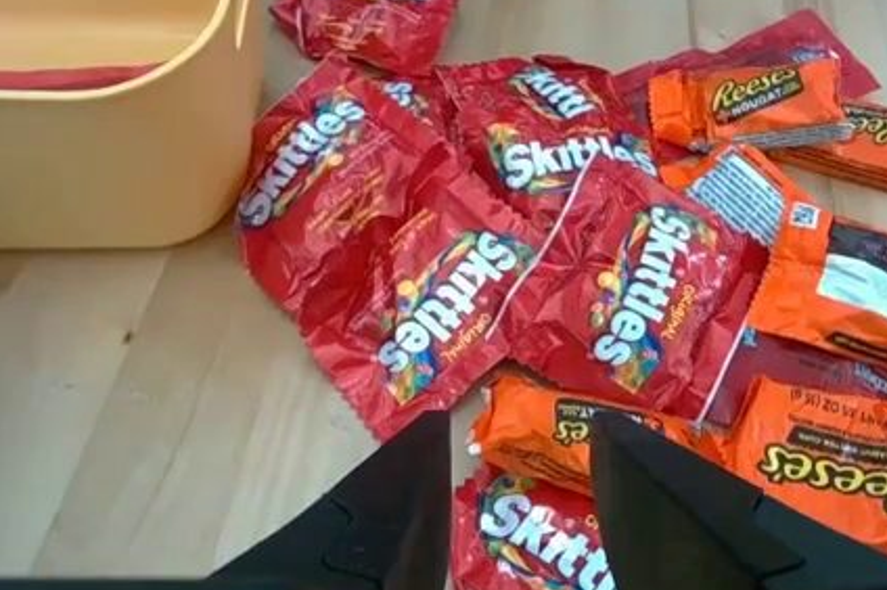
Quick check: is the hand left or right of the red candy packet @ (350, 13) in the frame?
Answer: right
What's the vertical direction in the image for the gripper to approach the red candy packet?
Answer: up
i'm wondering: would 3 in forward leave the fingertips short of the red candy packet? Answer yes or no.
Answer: yes
